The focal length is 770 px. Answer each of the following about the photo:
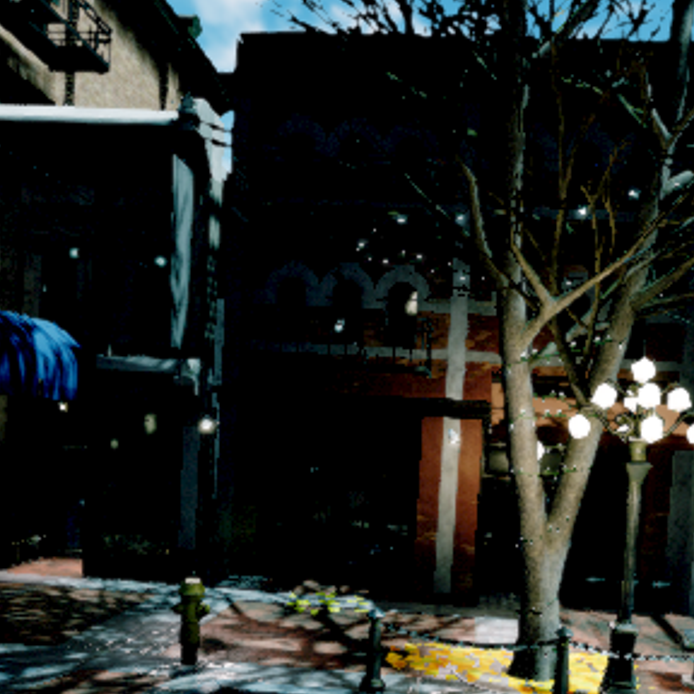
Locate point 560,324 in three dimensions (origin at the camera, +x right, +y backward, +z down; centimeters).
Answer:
(238, -848, -20)

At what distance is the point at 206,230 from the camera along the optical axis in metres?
13.4

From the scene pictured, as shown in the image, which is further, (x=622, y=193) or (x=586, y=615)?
(x=622, y=193)

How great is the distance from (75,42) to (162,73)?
207 inches

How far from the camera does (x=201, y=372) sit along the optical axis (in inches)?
514

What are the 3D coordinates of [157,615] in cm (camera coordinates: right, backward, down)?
(-264, -1067, 384)

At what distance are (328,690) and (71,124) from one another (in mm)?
9800

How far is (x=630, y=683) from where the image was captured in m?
7.47

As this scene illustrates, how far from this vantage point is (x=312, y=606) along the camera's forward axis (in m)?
11.6

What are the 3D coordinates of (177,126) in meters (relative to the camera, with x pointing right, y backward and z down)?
(-2.53, -13.04, -3.24)

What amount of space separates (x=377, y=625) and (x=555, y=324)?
3.82 m

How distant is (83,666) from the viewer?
836 centimetres

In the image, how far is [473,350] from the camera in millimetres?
13560

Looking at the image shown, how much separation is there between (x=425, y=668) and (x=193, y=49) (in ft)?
69.9

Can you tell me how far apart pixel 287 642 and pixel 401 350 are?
5.78 meters

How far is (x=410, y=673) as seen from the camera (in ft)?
27.8

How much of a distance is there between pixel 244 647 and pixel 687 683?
5423 mm

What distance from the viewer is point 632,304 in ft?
29.4

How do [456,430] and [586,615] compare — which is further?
[456,430]

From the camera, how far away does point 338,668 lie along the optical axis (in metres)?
8.57
